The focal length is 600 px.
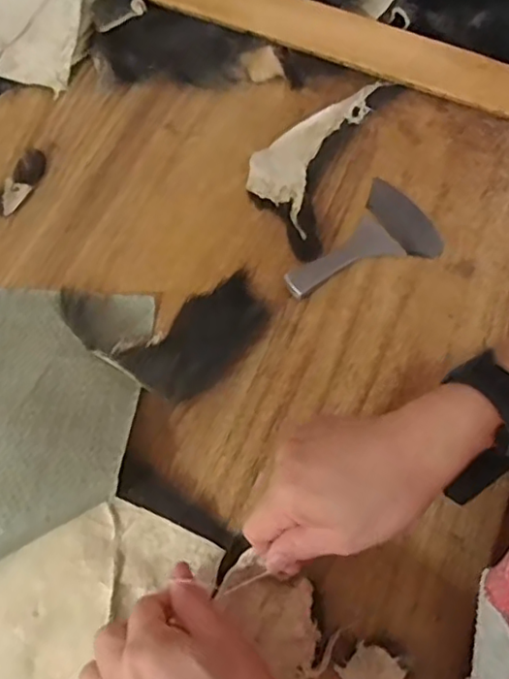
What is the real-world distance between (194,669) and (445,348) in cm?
29.6

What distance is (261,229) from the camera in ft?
1.71

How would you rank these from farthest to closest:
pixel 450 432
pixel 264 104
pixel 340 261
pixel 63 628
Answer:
1. pixel 264 104
2. pixel 340 261
3. pixel 63 628
4. pixel 450 432

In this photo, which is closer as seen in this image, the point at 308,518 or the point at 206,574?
the point at 308,518

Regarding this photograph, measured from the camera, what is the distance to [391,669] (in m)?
0.39

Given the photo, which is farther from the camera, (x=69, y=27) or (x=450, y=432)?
(x=69, y=27)

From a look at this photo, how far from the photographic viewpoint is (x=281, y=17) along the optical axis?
21.71 inches

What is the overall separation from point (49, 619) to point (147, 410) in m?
0.15

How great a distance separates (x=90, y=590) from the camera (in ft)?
1.34

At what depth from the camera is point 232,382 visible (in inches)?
18.76

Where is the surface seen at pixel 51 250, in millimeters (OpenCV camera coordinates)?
(-170, -75, 519)

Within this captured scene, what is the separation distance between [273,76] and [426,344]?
0.984ft

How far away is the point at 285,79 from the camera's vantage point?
0.58 m

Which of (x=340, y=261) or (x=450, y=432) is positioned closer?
(x=450, y=432)

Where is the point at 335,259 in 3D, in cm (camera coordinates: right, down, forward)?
(6.9, -6.8, 50.5)

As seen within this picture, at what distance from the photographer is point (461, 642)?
15.64 inches

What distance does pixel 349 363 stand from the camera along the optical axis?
47.2 centimetres

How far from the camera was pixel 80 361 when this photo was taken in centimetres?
47.5

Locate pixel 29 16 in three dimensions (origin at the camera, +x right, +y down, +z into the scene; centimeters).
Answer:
(-20.6, -29.7, 56.4)

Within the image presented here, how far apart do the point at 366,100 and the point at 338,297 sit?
207mm

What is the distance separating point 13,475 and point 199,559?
0.453ft

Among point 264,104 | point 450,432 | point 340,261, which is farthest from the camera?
point 264,104

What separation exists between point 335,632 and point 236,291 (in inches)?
10.18
